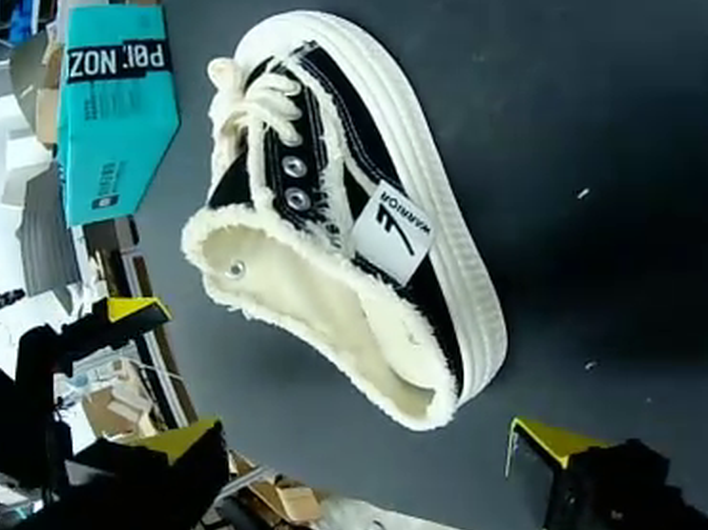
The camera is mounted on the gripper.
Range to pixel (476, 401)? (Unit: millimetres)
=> The camera is 221 millimetres from pixel (476, 401).
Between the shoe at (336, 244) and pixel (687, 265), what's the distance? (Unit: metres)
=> About 0.148 metres.
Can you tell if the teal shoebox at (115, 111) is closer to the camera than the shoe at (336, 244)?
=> no
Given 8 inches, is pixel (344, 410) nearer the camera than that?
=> no
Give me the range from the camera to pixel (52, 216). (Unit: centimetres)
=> Approximately 244.1 centimetres.
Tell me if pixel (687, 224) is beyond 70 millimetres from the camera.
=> yes
